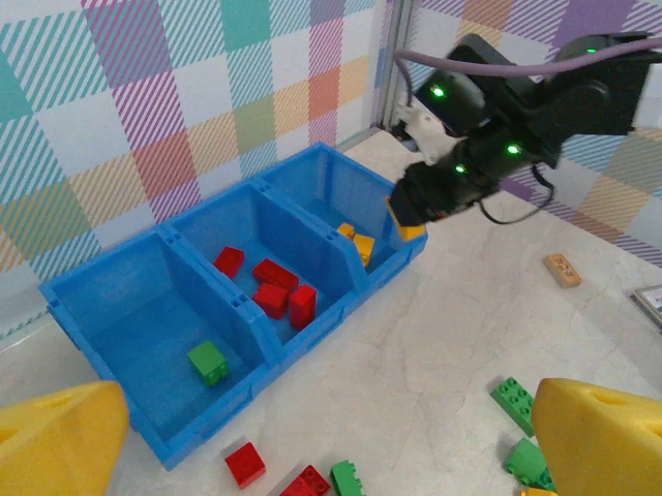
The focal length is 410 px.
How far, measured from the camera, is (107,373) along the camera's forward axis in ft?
1.273

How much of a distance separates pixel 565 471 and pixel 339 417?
0.430m

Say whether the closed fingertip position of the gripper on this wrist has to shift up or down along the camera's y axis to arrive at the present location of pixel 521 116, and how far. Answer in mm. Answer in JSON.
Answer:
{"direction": "up", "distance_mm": 146}

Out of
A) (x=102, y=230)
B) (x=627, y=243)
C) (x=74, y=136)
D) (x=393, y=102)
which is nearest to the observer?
(x=74, y=136)

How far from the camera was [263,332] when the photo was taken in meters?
0.449

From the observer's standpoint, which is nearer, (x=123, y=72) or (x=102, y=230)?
(x=123, y=72)

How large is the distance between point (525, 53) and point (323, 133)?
0.405m

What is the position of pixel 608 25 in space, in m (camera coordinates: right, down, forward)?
(0.444, -0.351, 0.630)

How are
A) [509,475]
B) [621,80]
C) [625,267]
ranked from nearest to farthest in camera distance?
1. [621,80]
2. [509,475]
3. [625,267]

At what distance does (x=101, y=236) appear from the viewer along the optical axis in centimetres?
58.4

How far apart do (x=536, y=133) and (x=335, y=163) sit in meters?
0.383

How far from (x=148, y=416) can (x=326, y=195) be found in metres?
0.447

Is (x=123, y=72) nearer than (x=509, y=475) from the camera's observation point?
No

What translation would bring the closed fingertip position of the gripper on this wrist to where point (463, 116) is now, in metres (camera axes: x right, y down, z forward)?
(0.121, -0.152, 0.262)

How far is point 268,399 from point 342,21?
2.131 feet

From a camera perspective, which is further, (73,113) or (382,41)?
(382,41)

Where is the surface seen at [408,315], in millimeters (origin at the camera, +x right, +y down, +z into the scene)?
(120, 96, 590)

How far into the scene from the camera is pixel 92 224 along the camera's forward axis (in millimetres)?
565

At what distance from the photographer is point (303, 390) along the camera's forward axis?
1.653ft

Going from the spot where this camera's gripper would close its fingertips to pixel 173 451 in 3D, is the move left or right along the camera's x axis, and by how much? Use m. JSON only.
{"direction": "left", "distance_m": 0.150}

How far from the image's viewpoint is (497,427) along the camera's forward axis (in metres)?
0.485

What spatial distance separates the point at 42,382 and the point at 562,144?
2.029ft

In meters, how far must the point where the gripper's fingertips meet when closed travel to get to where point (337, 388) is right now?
0.438

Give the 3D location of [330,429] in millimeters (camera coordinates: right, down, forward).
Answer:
(6, 211, 473)

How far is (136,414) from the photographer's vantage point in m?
0.370

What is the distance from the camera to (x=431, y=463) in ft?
1.486

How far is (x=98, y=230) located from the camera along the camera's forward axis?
57.7 centimetres
